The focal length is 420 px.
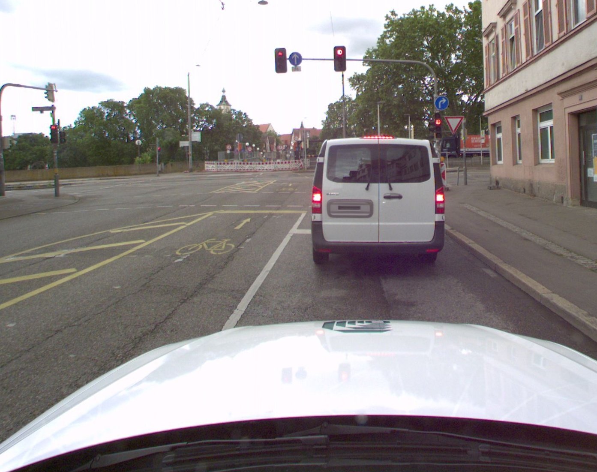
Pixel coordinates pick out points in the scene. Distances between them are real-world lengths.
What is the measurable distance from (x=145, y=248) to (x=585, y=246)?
7609mm

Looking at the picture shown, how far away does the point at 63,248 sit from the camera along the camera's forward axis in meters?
8.27

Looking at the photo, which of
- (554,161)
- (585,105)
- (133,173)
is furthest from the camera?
(133,173)

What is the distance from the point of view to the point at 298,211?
12.0 metres

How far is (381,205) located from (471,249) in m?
2.35

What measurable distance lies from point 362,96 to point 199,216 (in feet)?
113

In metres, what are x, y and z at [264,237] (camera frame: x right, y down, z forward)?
(-0.61, -0.02, 8.55)

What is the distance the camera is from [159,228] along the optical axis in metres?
9.91

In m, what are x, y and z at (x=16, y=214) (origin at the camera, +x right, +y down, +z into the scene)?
(-8.97, -0.84, 14.84)

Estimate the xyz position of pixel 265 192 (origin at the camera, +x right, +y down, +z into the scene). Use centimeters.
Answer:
(-132, -196, 1844)

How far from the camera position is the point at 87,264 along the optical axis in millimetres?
6903

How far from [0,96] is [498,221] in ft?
81.0

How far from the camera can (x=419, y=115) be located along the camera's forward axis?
46.0 m

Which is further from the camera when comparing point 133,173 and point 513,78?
point 133,173

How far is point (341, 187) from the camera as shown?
5500 millimetres

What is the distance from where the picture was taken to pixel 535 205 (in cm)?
1100

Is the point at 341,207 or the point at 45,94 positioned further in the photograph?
the point at 45,94

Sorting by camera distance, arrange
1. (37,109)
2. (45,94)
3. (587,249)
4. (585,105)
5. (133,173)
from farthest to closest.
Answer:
(133,173) → (45,94) → (37,109) → (585,105) → (587,249)

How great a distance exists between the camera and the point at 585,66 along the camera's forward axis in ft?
28.7

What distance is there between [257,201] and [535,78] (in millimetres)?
10207

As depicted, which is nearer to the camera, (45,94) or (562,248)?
(562,248)

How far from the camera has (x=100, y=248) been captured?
8072 millimetres

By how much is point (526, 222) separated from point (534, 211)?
1.77 metres
